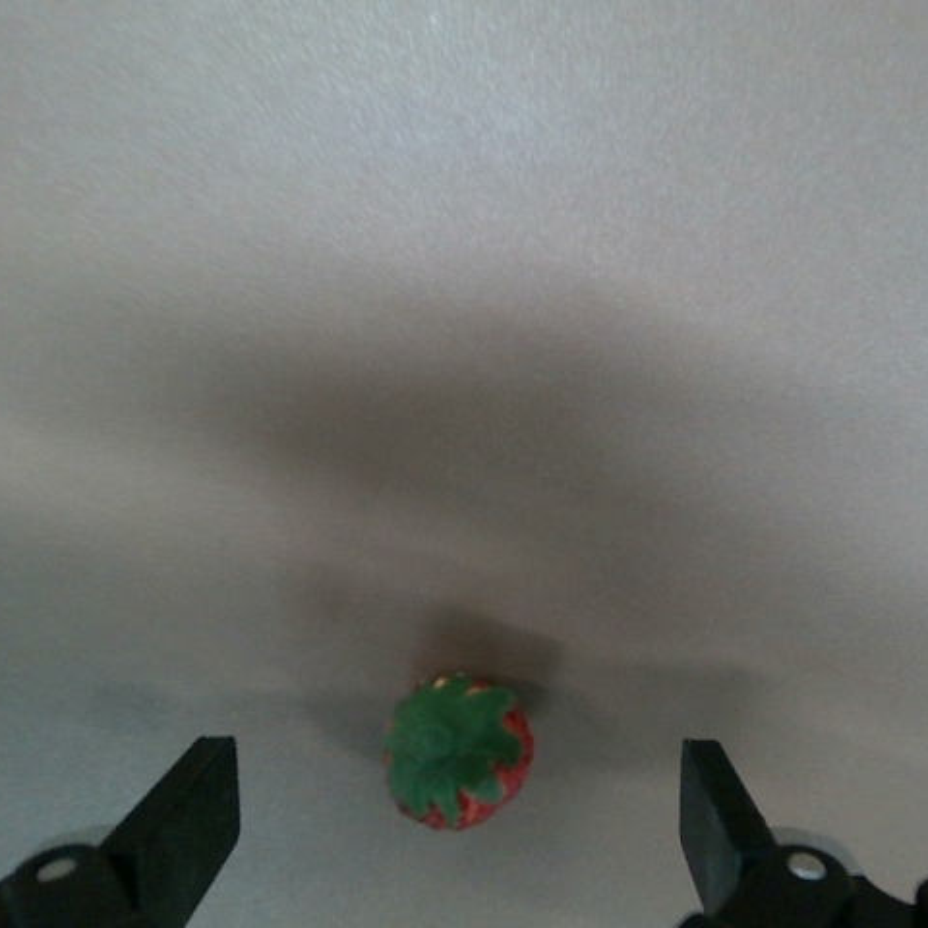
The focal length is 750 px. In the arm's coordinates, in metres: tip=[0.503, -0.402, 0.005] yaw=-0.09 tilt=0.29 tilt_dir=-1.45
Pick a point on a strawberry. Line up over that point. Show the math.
Strawberry: pixel (457, 739)
Where the gripper would land: (461, 755)
Error right in the image ≈ 0.000 m
Error up in the image ≈ 0.012 m
Image right, in the arm's axes = (cos(yaw), sin(yaw)) = (cos(-0.09), sin(-0.09)) = (0.996, -0.090)
Image up, in the arm's axes = (-sin(yaw), cos(yaw)) = (0.090, 0.996)
Move = error right · image right + error up · image up = 0.000 · (0.996, -0.090) + 0.012 · (0.090, 0.996) = (0.001, 0.012) m
Target = tip + move = (0.503, -0.402) + (0.001, 0.012) = (0.504, -0.390) m
Length of the move = √(0.001² + 0.012²) = 0.012 m
Lined up before the move (within 0.02 m)? 0.012 < 0.02, so yes
